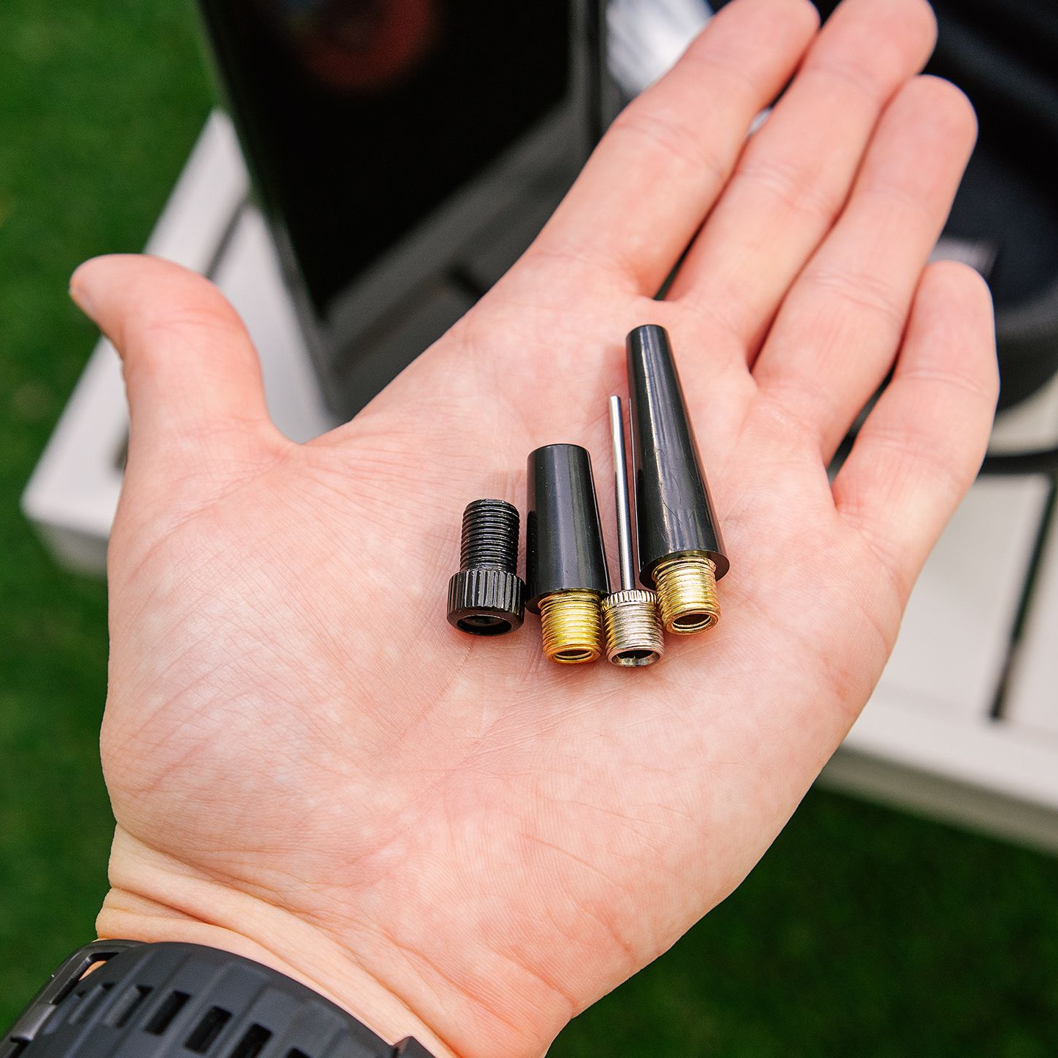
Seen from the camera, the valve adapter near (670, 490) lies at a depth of 24 centimeters.
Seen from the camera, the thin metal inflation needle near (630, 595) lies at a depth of 23 centimeters.
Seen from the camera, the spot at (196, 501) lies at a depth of 24 centimeters.
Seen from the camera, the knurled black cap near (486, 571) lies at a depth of 23 centimeters.
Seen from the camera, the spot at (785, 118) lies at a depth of 29 centimeters.
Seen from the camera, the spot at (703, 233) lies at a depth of 28 centimeters.
